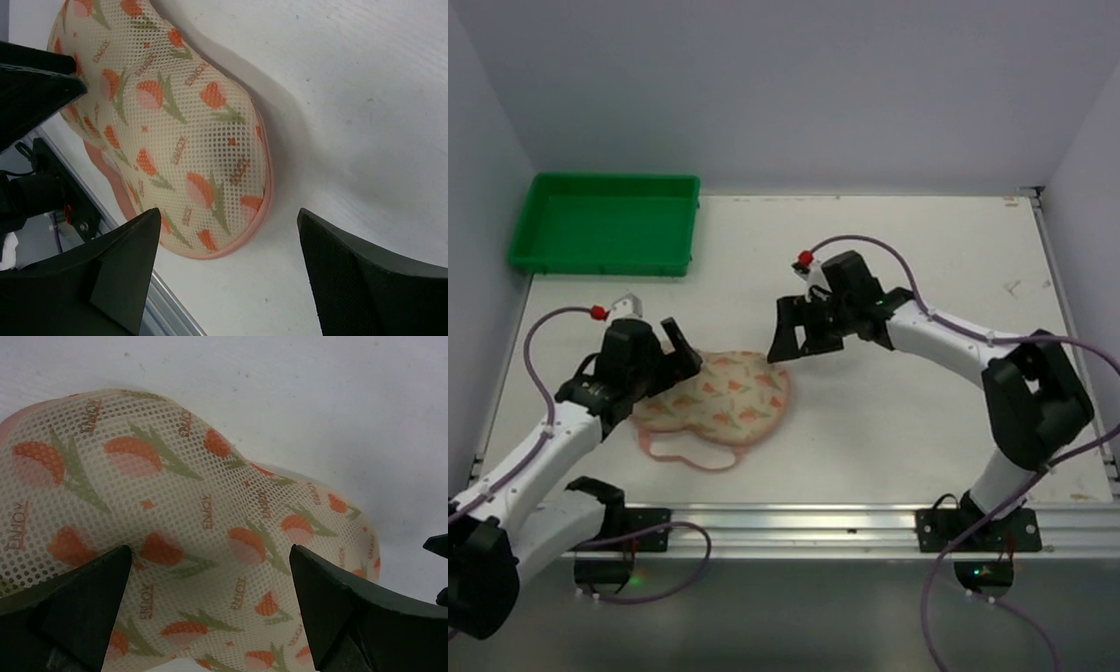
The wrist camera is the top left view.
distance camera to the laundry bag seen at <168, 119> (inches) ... 8.1
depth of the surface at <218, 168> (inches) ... 7.6
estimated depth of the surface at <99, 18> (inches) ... 9.3
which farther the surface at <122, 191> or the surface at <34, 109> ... surface at <122, 191>
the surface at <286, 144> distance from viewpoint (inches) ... 8.6
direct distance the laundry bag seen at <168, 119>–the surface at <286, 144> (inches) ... 3.7
